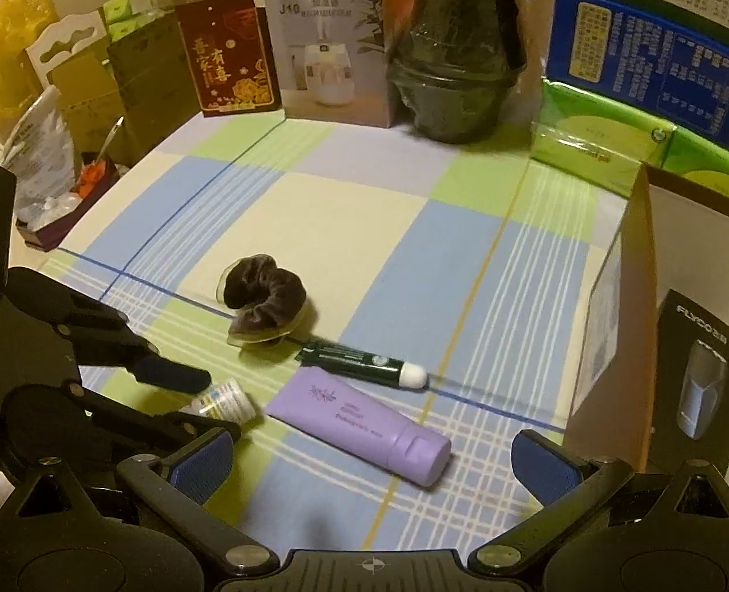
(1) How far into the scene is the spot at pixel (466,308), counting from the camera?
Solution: 0.293 m.
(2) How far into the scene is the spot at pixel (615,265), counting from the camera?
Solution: 0.220 m.
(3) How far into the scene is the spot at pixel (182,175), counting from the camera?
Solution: 0.432 m.
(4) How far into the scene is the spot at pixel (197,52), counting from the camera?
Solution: 0.436 m.
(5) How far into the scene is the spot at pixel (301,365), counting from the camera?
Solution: 0.275 m.
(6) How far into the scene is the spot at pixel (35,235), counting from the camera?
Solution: 0.803 m.
